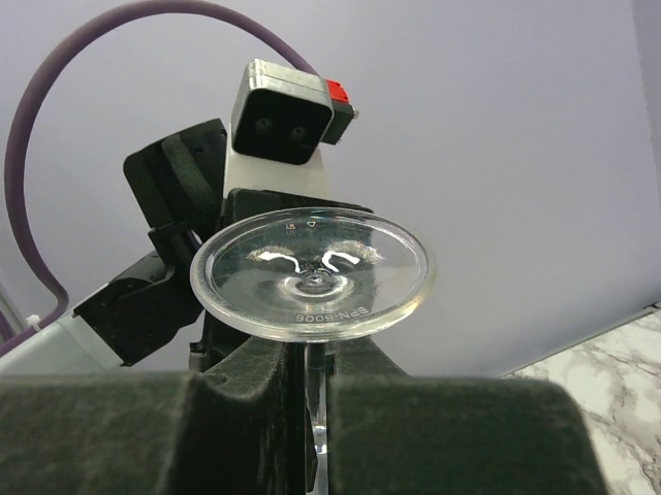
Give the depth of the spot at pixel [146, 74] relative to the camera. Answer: As far as I can tell, the spot at pixel [146, 74] is 53.8 centimetres from the camera.
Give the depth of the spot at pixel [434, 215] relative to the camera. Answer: As far as I can tell, the spot at pixel [434, 215] is 64.8 centimetres from the camera.
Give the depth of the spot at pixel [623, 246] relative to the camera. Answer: As far as I can tell, the spot at pixel [623, 246] is 72.5 centimetres from the camera.
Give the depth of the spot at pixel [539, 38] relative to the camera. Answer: As far as I can tell, the spot at pixel [539, 38] is 60.9 centimetres from the camera.
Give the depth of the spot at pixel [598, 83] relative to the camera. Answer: As far as I can tell, the spot at pixel [598, 83] is 64.3 centimetres from the camera.
